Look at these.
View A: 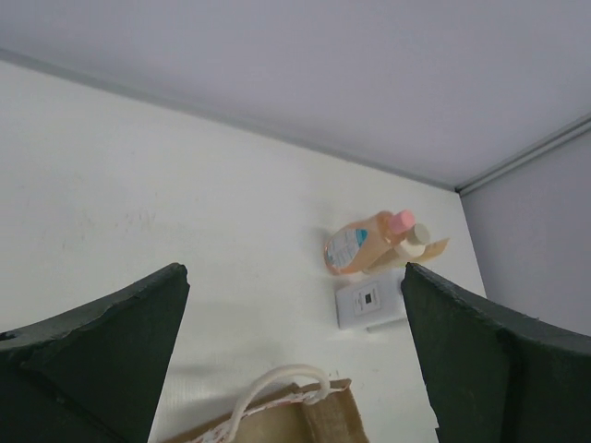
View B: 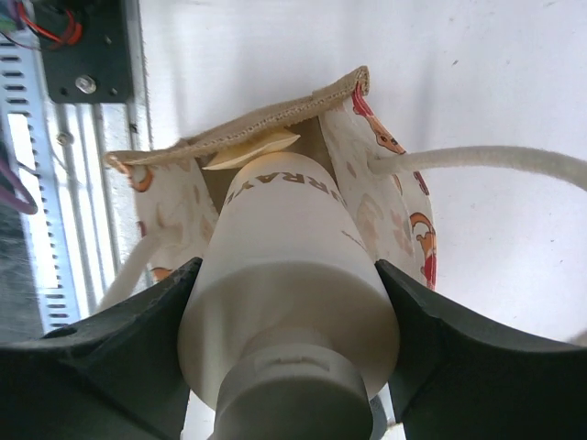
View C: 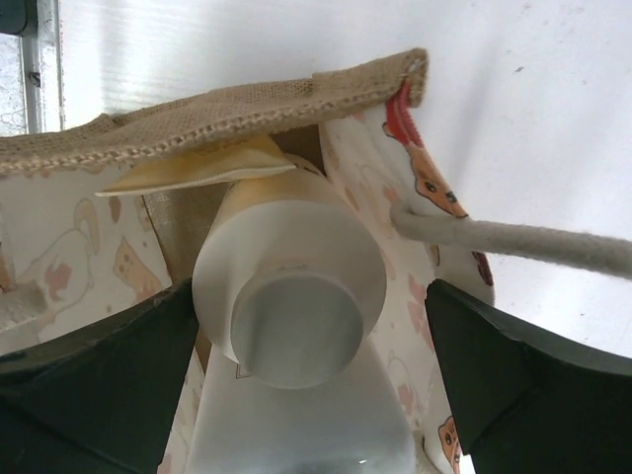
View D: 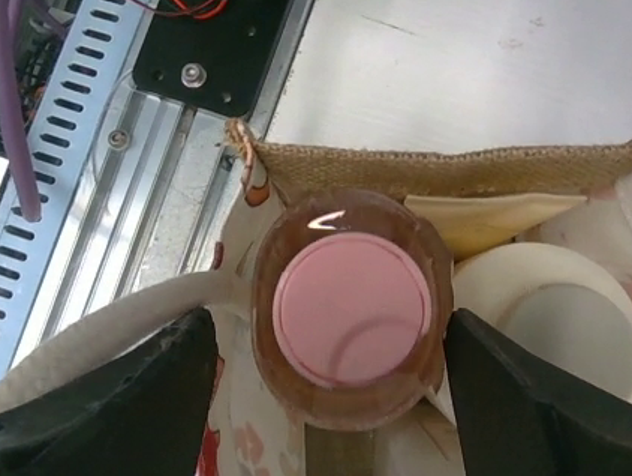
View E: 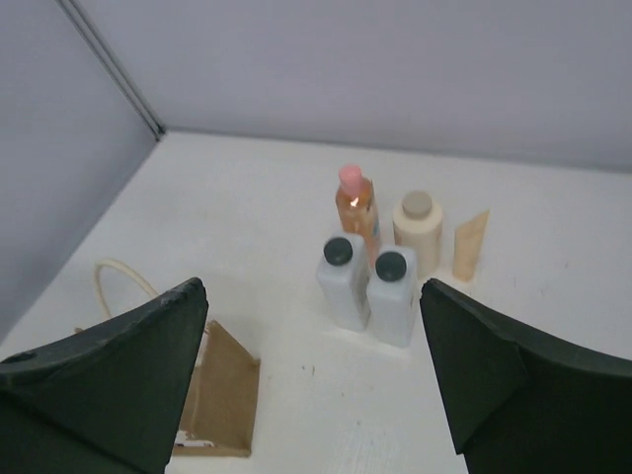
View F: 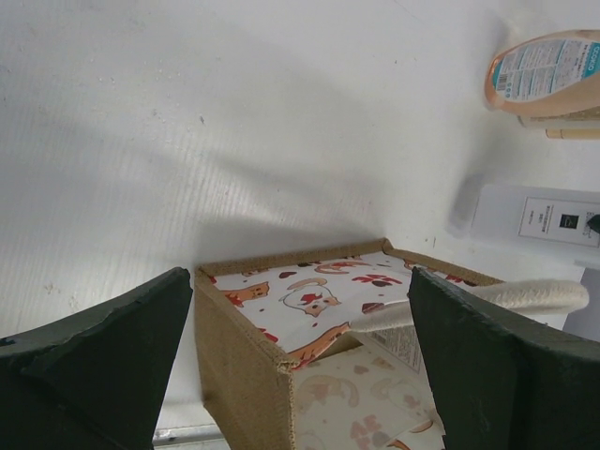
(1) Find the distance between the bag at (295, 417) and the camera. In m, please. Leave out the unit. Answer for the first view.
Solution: 0.553
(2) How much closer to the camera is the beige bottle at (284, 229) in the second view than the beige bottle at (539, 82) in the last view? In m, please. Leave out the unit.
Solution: 0.281
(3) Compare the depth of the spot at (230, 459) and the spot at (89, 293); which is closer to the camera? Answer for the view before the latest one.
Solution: spot at (230, 459)
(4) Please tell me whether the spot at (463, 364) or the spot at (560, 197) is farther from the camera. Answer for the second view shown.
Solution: spot at (560, 197)
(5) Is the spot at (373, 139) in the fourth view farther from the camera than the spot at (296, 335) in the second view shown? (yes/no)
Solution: Yes.
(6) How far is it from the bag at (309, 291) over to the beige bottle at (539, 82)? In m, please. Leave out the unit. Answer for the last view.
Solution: 0.348
